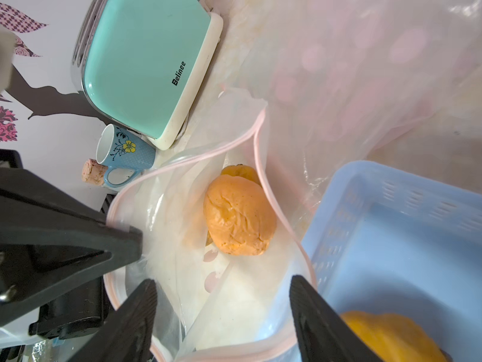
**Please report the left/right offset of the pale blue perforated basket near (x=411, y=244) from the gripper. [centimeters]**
Around 15.8 centimeters to the right.

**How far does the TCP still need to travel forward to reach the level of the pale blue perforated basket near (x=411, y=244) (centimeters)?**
That'd be 6.7 centimeters.

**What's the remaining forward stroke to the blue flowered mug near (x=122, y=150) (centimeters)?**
32.3 centimeters or so.

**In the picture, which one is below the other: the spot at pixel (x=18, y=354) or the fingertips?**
The spot at pixel (x=18, y=354) appears below the fingertips in the picture.

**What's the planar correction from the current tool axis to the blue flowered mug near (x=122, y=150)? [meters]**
It's 0.206 meters to the left and 0.054 meters down in the gripper's frame.

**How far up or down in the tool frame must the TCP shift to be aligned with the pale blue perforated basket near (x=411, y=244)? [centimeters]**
You'd move 3.8 centimeters down.

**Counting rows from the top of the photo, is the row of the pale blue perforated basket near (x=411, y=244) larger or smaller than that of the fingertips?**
The row number is smaller for the pale blue perforated basket near (x=411, y=244).

